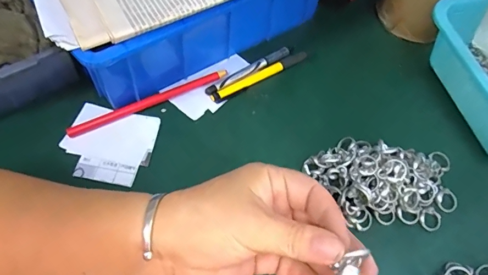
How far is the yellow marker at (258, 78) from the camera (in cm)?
39.6
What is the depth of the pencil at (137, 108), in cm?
37.2
